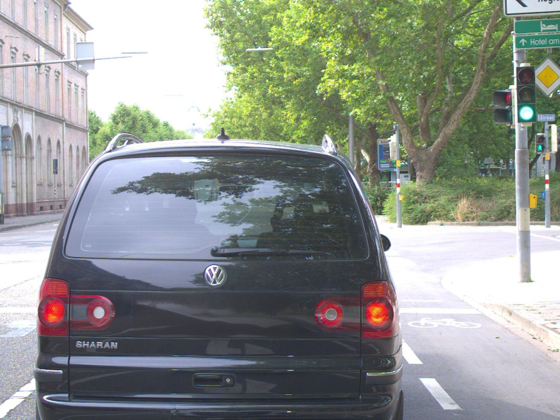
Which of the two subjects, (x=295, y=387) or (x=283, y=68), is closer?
(x=295, y=387)

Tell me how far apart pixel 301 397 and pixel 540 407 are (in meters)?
3.79

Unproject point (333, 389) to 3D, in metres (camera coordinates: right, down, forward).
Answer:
(0.23, 0.78, 5.26)

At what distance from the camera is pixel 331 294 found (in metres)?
5.16

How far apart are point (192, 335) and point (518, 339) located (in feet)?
24.5

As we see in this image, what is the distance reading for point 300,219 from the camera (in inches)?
205

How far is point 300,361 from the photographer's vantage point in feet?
17.1

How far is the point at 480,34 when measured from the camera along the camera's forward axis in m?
49.8

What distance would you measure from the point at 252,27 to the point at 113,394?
191ft

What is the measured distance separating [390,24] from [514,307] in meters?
32.1

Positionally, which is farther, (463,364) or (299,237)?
(463,364)

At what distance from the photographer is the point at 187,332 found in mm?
5153

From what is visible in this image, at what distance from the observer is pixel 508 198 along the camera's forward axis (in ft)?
130

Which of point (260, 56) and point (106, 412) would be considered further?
point (260, 56)

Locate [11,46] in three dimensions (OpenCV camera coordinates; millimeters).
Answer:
(-13392, -8096, 59709)

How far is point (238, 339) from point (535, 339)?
7.48 m

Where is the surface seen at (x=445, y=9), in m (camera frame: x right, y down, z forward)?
(5.11, -6.14, 37.01)

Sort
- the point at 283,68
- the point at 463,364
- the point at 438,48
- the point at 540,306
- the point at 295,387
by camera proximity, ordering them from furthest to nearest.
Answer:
the point at 283,68
the point at 438,48
the point at 540,306
the point at 463,364
the point at 295,387

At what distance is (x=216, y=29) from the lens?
61.7m

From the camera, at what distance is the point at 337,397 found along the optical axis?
514 centimetres

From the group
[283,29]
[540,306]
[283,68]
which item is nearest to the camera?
[540,306]

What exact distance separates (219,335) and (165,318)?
0.80 feet

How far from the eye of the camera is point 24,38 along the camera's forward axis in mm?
62144
